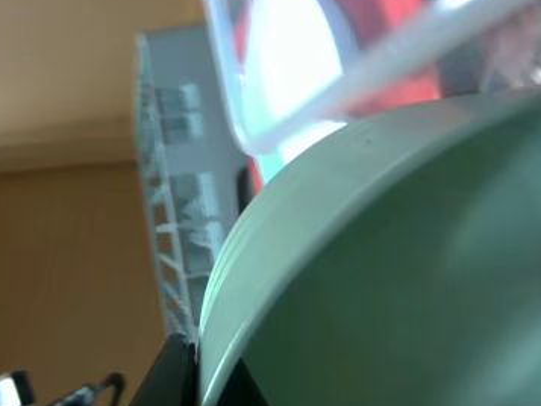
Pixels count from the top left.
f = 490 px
1. Compute the depth of the spot at pixel [352, 34] in camera coordinates. Use m.
0.270
2. Measured from the camera, is the spot at pixel [108, 9] farther than the spot at pixel [526, 241]?
Yes
3. Order the spot at pixel [97, 199] and the spot at pixel [467, 76] by distance to the camera: which is closest?
spot at pixel [467, 76]
4. Let me know whether the spot at pixel [47, 294] is farther from the camera than 1.5 m.
No
